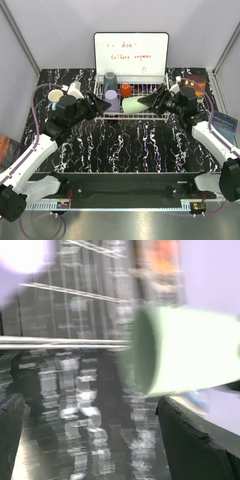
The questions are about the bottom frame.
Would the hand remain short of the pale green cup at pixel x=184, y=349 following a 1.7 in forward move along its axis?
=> Yes
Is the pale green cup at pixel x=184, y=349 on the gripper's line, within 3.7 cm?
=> No
